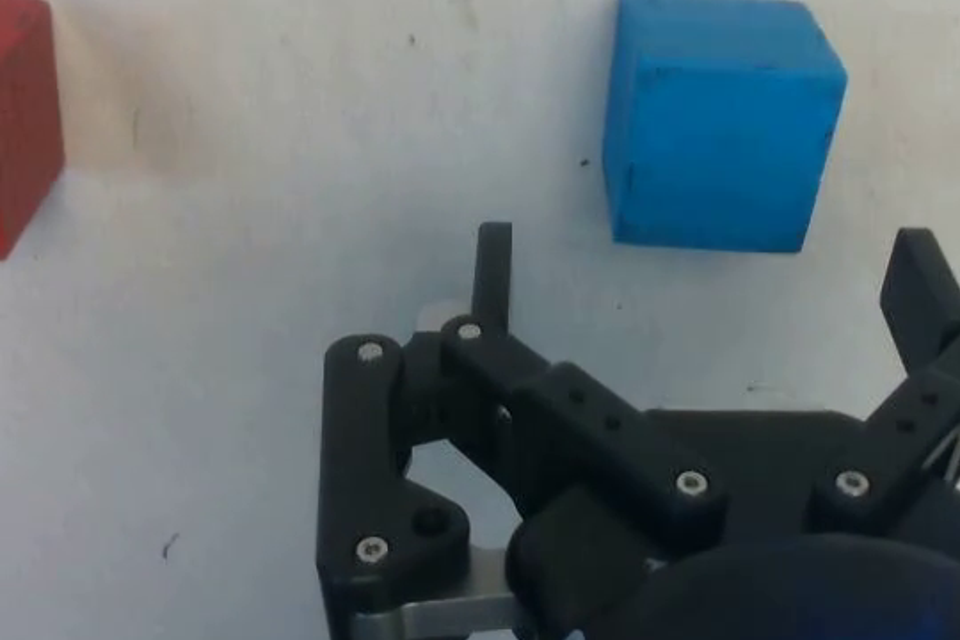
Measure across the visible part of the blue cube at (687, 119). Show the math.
Actual size: about 6.0 cm
Opposite edges: (608, 113), (833, 132)
Size in pixels = sqrt((833 - 608)^2 + (132 - 113)^2) = 226 px
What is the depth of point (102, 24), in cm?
28.4
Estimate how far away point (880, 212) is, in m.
0.332
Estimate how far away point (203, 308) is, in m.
0.343
